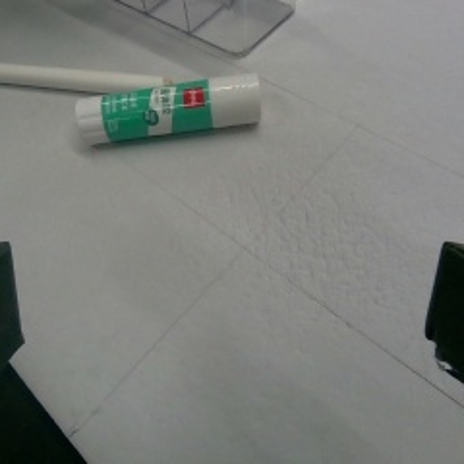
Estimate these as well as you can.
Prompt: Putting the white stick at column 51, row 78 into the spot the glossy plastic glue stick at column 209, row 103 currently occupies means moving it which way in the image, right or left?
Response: Right.

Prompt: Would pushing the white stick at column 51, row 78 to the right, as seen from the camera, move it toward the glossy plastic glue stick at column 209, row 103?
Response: Yes.

